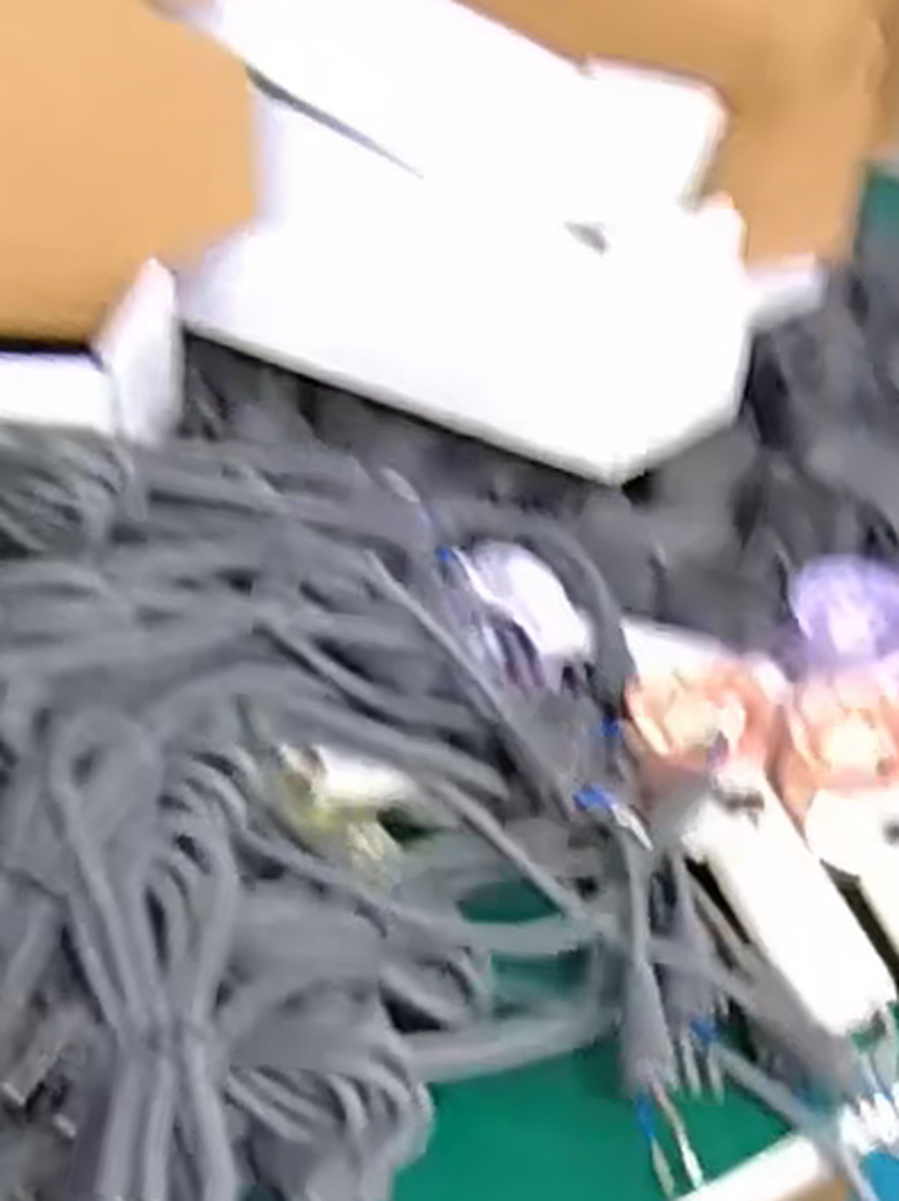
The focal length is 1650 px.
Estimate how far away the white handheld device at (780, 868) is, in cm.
70.1
